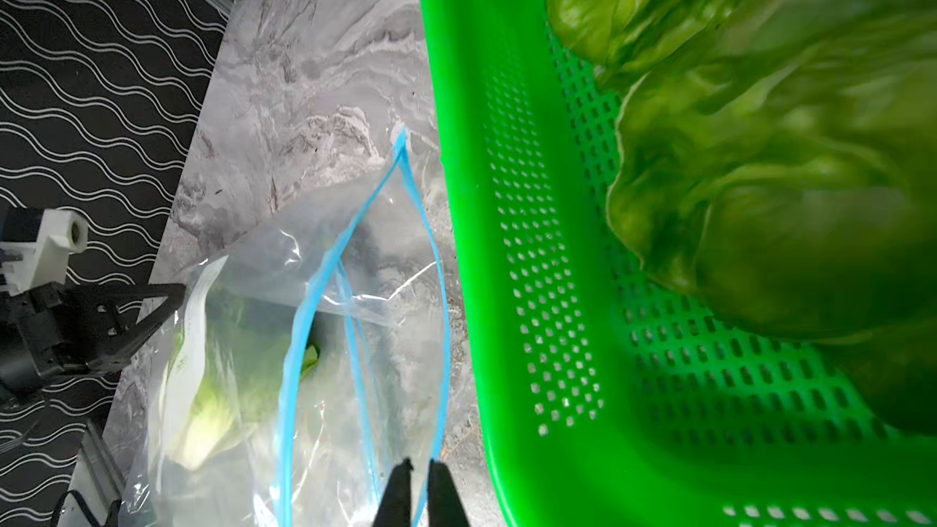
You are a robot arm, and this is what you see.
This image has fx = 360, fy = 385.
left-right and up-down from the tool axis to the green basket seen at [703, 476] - 4.7 inches to the right, then 2.1 inches down
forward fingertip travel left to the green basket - 1.7 inches
